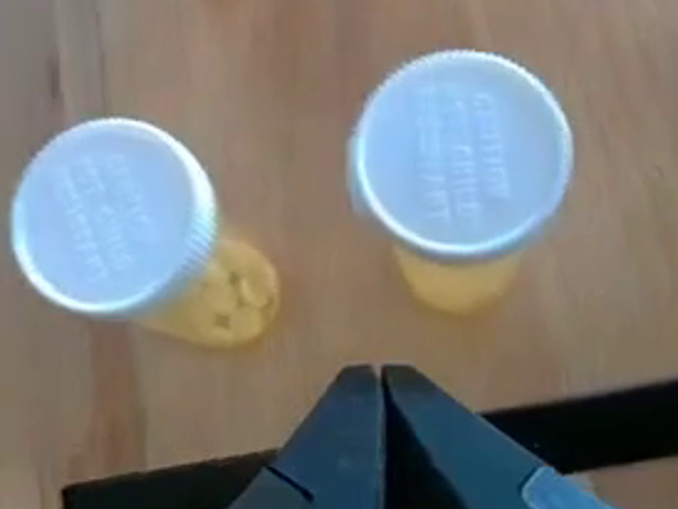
* **estimated width of the white cap @ column 112, row 206 (centimetres):** 2.7
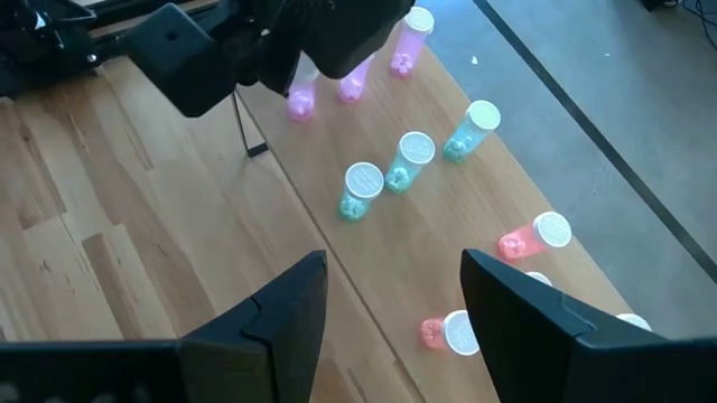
* **estimated width of the pink bottle @ column 546, row 233 (centimetres):** 2.4
